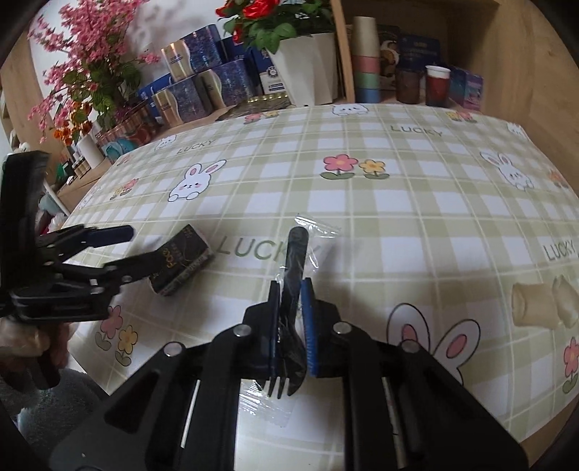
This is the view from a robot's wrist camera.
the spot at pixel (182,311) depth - 6.4in
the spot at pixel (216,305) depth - 6.4in
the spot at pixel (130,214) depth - 11.4in
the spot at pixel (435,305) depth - 5.0in
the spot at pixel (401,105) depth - 14.5in
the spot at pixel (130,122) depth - 23.1in
